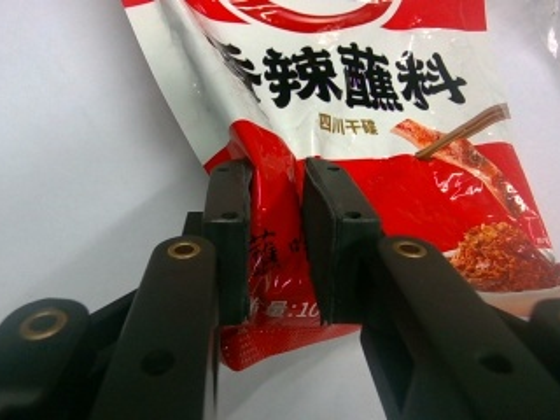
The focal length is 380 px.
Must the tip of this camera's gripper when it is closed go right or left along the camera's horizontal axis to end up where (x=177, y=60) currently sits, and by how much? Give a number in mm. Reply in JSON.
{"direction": "left", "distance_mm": 28}

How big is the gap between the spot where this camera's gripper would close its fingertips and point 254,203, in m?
0.008

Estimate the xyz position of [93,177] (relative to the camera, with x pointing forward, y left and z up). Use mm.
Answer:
(124, 63, 11)

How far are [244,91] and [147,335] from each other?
0.085 metres

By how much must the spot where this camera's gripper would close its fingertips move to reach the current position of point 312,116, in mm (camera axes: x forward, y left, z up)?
(21, -14, 27)

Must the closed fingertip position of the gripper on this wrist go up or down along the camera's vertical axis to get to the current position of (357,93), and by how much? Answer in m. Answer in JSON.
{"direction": "up", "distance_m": 0.039}

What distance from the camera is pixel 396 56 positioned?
0.514 feet

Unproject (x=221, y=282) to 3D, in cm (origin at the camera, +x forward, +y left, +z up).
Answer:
(8.1, 1.3, -1.6)

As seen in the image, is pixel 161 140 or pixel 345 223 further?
pixel 161 140

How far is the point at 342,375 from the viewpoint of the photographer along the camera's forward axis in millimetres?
123

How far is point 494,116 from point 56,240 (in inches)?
6.39

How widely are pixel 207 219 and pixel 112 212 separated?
2.33 inches

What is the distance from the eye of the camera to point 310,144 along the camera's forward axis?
122 mm

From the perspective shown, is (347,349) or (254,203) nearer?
(254,203)

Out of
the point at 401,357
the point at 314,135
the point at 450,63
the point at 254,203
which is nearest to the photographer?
the point at 401,357

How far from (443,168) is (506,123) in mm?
44

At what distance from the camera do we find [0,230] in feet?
0.370

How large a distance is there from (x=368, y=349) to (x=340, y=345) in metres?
0.046

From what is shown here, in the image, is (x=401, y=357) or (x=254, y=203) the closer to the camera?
(x=401, y=357)

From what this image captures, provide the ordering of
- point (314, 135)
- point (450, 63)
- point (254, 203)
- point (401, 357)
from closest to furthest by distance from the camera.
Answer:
point (401, 357), point (254, 203), point (314, 135), point (450, 63)

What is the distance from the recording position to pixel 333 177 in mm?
99

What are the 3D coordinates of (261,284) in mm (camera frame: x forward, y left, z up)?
(97, 5, -19)

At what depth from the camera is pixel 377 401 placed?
0.123 metres

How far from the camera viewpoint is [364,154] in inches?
4.99

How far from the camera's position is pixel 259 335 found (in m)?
0.099

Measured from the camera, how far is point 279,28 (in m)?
0.149

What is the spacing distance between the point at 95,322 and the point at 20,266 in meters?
0.068
